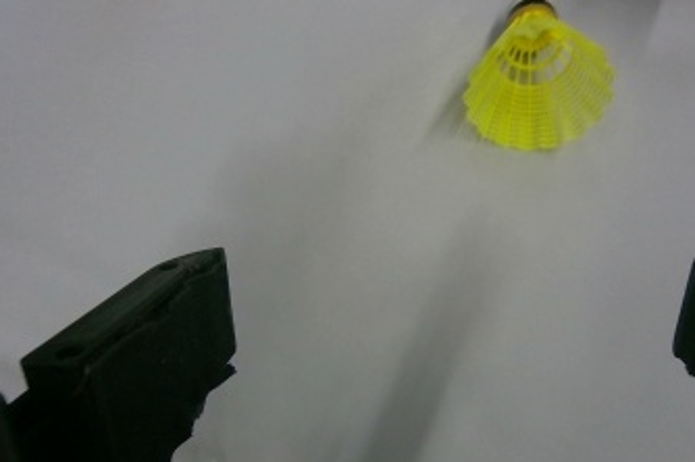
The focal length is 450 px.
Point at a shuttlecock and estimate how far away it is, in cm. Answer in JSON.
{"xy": [539, 94], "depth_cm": 23.4}
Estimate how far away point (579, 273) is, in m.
0.215
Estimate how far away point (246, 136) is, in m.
0.222
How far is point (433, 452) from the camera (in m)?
0.188
